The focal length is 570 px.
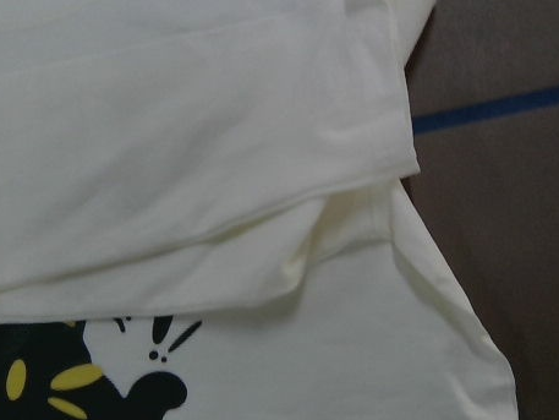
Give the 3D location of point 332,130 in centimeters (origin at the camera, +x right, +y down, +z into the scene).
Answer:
(2.8, -4.2, 29.6)

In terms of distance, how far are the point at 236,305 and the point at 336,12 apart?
17.0cm

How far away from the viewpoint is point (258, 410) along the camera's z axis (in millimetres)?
268

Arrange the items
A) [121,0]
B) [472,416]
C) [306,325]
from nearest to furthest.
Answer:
[472,416]
[306,325]
[121,0]

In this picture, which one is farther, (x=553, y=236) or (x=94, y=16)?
(x=94, y=16)

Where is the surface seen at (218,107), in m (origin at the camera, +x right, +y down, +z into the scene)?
(-0.034, -0.057, 0.315)

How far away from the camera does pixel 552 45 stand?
0.928 feet

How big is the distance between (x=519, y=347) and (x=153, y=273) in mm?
182

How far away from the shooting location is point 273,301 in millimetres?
280

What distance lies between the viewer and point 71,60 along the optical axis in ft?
1.14

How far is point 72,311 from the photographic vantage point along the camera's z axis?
30.2 cm

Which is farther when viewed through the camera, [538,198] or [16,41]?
[16,41]

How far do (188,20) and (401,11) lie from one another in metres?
0.12

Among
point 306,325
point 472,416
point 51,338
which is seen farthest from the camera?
point 51,338

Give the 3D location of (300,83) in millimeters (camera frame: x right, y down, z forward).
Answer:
(11, -69, 308)

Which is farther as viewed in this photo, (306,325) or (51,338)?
(51,338)

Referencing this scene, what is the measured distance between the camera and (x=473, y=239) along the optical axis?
0.880ft

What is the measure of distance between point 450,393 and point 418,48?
6.94 inches

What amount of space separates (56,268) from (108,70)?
4.65 inches

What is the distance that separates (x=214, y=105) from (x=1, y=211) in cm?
13.3

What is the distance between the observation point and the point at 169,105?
32.2 centimetres

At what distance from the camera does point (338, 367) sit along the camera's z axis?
0.27 m

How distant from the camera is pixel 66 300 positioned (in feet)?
1.00
